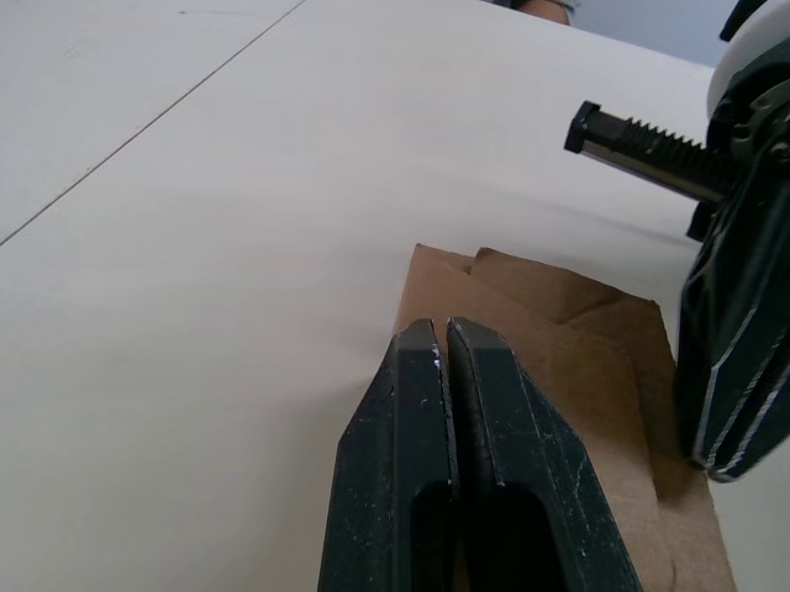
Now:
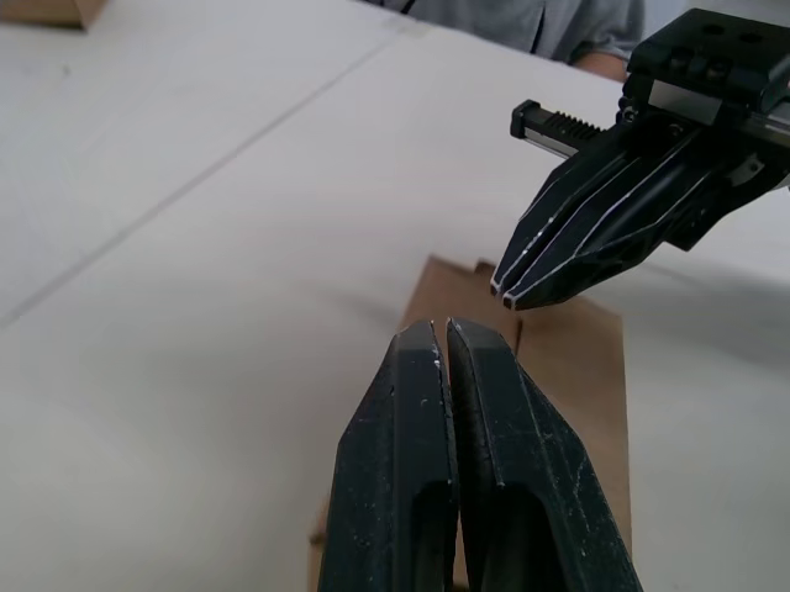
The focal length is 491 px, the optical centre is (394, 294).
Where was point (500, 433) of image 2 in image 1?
on the gripper
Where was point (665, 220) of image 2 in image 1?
out of view
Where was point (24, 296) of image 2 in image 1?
out of view
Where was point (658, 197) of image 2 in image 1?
out of view
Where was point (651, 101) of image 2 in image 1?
out of view
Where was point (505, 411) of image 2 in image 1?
on the gripper
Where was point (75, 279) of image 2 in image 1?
out of view
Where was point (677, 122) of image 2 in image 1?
out of view
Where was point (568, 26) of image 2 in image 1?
out of view
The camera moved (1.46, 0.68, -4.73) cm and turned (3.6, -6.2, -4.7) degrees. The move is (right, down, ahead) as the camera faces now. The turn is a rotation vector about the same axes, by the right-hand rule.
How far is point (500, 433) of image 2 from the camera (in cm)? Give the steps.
In image 1: it moves with the camera, so can't triangulate
Depth: about 6.2 cm
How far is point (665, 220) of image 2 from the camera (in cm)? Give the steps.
In image 1: out of view, so can't triangulate
Depth: about 11.9 cm
